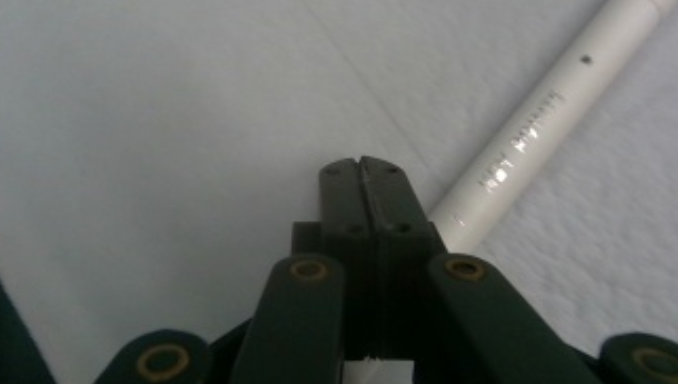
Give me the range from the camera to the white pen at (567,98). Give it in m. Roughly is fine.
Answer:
0.12m
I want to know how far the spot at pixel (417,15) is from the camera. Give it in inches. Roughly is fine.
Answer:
5in
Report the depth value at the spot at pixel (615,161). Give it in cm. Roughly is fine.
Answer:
11cm
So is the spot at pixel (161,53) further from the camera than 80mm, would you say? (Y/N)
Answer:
Y
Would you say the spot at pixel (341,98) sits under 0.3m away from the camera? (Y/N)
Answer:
Y
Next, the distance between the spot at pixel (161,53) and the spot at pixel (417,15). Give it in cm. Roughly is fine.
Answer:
7cm
